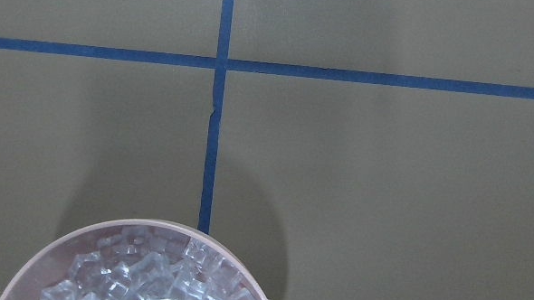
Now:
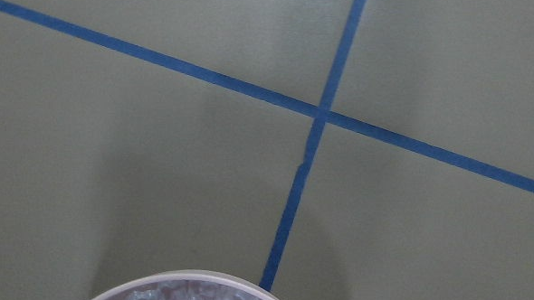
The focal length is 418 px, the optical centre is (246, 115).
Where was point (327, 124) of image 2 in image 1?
[228, 71]
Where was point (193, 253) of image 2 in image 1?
[133, 214]
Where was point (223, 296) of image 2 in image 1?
[155, 241]
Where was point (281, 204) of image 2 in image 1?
[202, 152]
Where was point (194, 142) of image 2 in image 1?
[111, 115]
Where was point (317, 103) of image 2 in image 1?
[214, 54]
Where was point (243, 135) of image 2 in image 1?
[154, 99]
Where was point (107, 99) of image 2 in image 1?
[24, 95]
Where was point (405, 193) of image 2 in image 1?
[310, 117]
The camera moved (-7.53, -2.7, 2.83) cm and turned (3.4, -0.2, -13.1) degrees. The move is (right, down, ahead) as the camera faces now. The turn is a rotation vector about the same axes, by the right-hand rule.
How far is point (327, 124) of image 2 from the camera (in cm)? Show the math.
Match in image 1: (228, 71)
Lens distortion: small
Corrected for the turn = (228, 71) rotated by (-3.4, 0.2, 13.1) degrees = (237, 93)
Shift in x = 237 − 327 = -90 px
Pixels from centre = 237 − 246 = -9 px
Depth = (focal length × move right − pixels from centre × move ahead) / shift = (418 × (-7.53) − (-9) × 2.83) / (-90) = (-3147.54 − (-25.47)) / (-90) = -3122.07 / (-90) = 34.7 cm
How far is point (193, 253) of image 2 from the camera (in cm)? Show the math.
Match in image 1: (133, 214)
Lens distortion: small
Corrected for the turn = (133, 214) rotated by (-3.4, 0.2, 13.1) degrees = (110, 212)
Shift in x = 110 − 193 = -83 px
Pixels from centre = 110 − 246 = -136 px
Depth = (focal length × move right − pixels from centre × move ahead) / shift = (418 × (-7.53) − (-136) × 2.83) / (-83) = (-3147.54 − (-384.88)) / (-83) = -2762.66 / (-83) = 33.3 cm
